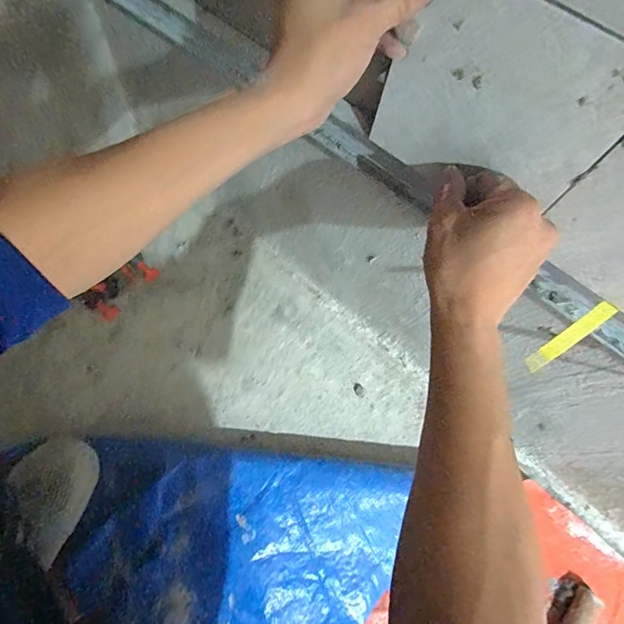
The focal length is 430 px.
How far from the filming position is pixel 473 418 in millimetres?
265

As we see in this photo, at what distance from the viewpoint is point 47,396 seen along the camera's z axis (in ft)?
1.977

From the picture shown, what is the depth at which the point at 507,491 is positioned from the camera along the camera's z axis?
0.796ft

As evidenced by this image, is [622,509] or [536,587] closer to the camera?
[536,587]

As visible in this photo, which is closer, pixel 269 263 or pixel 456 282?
pixel 456 282

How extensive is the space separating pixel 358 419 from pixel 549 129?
0.492 meters

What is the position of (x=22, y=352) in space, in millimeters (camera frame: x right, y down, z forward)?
(-442, 61, 624)

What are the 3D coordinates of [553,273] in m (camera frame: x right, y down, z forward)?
(0.206, -0.034, 0.383)

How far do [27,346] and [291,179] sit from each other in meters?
0.479

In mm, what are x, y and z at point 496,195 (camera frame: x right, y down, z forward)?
(120, -77, 288)

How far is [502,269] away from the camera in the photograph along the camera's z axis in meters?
0.286

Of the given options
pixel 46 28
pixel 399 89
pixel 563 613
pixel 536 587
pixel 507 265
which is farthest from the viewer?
pixel 563 613

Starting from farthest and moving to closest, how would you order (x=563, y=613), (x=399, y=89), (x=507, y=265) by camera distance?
(x=563, y=613) → (x=399, y=89) → (x=507, y=265)

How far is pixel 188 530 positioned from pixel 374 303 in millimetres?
405

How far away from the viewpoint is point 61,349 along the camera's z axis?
639 mm

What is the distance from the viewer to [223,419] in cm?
64.8

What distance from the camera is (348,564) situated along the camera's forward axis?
0.584 metres

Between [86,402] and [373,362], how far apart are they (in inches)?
17.57

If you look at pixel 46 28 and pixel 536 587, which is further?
pixel 46 28

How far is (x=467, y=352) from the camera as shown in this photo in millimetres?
281

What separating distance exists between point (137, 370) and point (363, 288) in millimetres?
370

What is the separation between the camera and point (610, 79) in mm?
232

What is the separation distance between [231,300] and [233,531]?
0.342m
